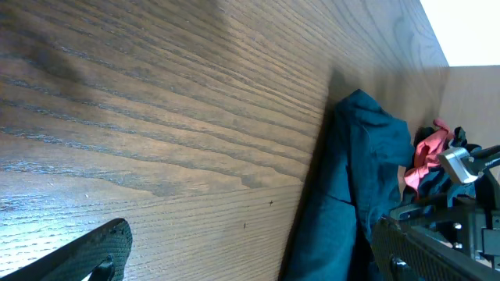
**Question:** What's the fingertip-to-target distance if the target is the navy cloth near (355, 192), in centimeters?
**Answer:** approx 22.5 cm

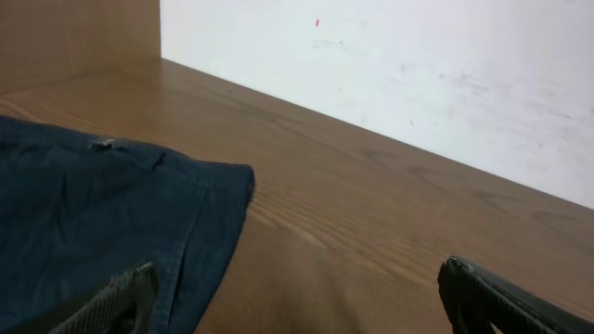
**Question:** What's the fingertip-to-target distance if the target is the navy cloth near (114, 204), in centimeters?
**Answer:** approx 27.0 cm

